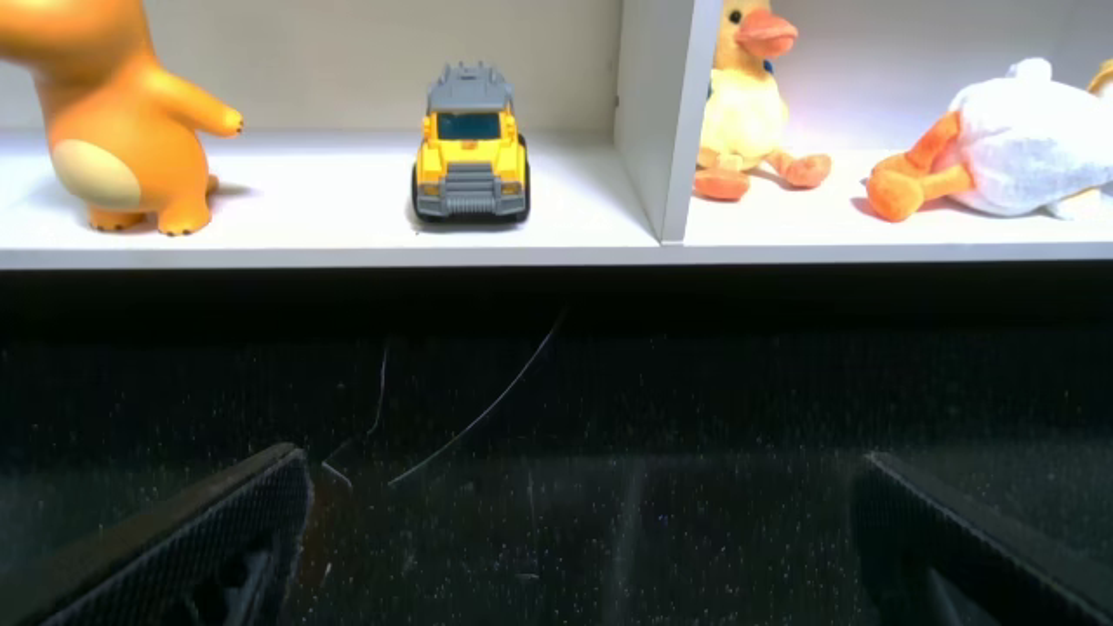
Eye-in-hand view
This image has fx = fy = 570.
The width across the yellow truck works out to 5.1 cm.
